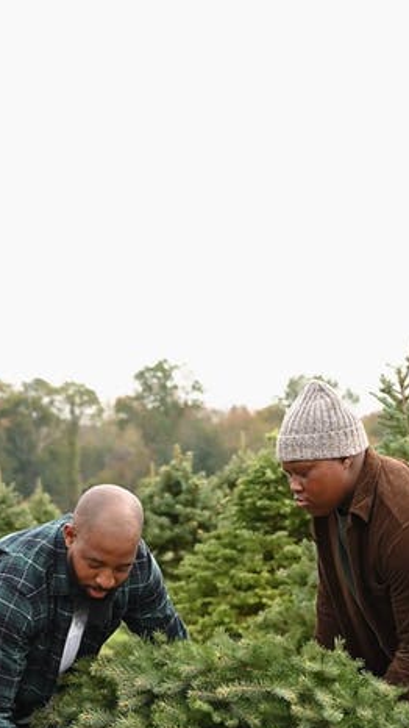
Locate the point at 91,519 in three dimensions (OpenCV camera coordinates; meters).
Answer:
(-0.33, 0.45, 4.67)

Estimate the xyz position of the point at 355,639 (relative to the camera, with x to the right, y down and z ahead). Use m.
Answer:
(0.48, 0.88, 5.13)

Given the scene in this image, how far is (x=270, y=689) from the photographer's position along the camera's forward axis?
4623 millimetres

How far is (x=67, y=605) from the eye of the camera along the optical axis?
496 centimetres

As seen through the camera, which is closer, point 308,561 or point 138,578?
point 138,578

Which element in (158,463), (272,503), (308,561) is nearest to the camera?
(308,561)

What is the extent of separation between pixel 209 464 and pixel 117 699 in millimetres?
41933

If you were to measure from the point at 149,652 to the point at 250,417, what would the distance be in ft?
148

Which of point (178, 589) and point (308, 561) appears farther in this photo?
point (178, 589)

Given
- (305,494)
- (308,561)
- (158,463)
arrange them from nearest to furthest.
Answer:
(305,494) → (308,561) → (158,463)

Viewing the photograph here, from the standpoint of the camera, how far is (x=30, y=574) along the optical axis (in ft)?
16.1

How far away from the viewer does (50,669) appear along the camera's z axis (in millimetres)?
5070

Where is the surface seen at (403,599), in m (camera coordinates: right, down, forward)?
(0.58, 0.69, 4.72)

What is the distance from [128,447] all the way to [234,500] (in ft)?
113

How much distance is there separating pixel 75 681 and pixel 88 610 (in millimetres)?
236

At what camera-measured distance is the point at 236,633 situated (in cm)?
1315

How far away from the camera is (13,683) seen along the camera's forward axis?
4.92 m

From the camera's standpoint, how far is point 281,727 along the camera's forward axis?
15.2 feet

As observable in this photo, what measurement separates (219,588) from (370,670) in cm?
910

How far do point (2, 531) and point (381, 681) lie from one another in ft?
56.2

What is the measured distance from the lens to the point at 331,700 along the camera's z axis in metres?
4.58

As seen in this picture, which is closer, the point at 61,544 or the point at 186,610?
the point at 61,544

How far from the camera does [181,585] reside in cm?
1505
